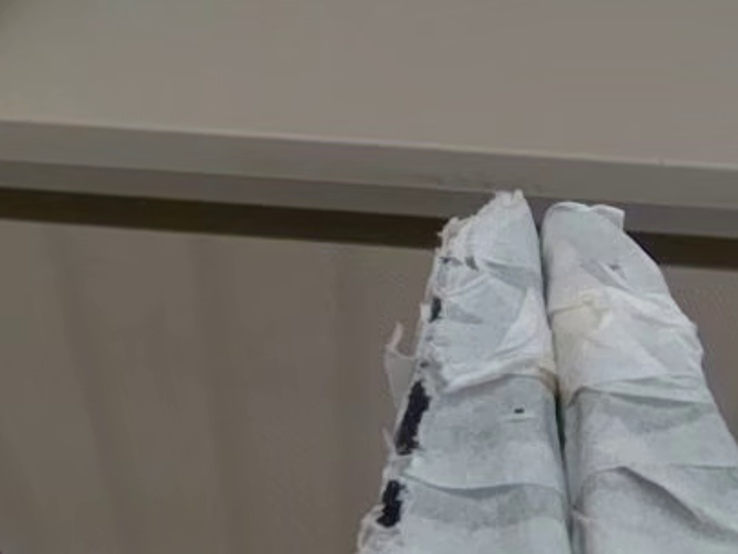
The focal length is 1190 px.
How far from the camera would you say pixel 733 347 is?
374 mm

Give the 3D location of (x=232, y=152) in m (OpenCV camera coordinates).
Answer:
(-0.038, -0.035, 0.344)

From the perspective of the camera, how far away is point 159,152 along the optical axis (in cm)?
34.6

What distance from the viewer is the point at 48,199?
0.366 metres

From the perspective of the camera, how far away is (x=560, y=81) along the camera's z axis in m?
0.363

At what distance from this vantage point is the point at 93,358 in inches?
15.86

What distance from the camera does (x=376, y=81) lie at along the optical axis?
1.185 ft

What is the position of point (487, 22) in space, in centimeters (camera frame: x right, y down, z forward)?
(3.9, -8.2, 38.6)

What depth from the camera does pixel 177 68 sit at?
36.4cm

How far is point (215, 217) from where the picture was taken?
36.0 centimetres

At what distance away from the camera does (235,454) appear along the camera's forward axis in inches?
16.94

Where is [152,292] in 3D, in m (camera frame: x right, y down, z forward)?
(-0.067, 0.005, 0.380)
